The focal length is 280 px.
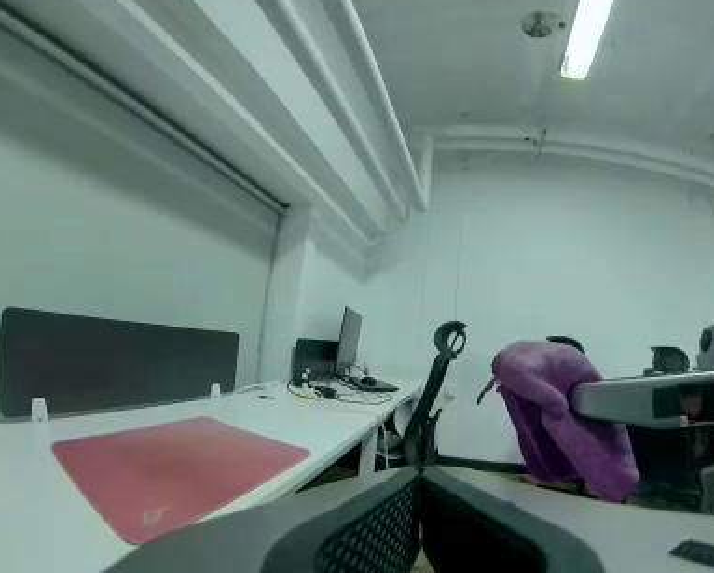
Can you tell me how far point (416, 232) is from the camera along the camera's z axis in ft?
8.497

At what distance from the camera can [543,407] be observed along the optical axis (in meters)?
0.159

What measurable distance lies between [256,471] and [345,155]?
1.786m

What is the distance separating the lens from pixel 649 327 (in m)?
1.581

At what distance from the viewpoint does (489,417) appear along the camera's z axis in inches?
77.09

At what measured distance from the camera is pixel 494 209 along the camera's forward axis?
2368 mm

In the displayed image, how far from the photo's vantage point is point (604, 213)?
1.955 m

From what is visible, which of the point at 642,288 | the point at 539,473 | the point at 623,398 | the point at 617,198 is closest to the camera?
the point at 623,398

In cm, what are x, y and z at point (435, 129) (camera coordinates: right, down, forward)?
(62.0, -136.9, 226.0)

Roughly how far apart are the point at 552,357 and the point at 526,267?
92.75 inches

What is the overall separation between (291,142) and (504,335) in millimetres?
2022

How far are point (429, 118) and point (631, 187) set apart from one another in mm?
2055

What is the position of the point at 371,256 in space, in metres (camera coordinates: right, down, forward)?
(0.135, -0.279, 2.644)

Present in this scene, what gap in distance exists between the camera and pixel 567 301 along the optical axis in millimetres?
1925

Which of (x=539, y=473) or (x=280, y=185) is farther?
(x=280, y=185)

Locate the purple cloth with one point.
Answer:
(565, 411)

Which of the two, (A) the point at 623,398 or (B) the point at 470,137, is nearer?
(A) the point at 623,398

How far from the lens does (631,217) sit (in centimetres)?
184.9
